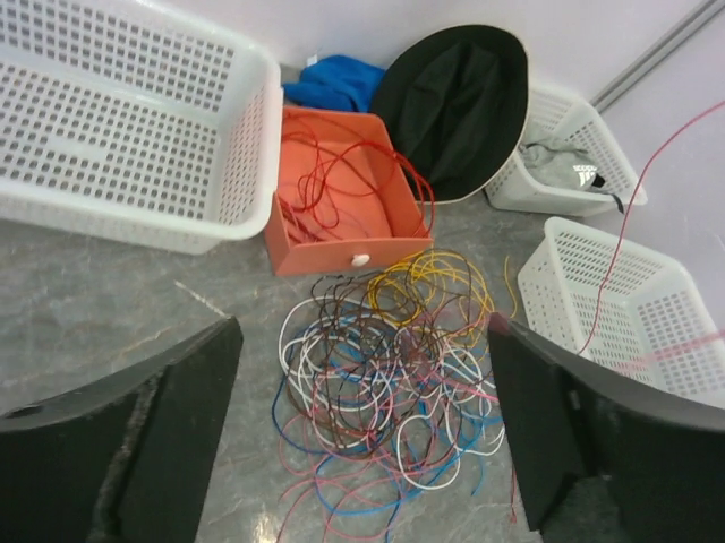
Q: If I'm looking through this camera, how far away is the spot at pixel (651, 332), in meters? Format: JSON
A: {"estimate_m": 0.752}
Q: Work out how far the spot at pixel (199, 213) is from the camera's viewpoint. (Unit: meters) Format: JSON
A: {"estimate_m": 0.469}
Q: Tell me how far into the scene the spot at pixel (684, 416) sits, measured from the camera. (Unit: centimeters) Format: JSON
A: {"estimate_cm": 6.6}
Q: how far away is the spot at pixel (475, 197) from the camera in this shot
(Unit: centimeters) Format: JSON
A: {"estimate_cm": 72.9}
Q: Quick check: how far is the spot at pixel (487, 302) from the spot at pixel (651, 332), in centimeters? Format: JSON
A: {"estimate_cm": 34.8}
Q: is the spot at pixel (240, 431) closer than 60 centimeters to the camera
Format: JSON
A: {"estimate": true}
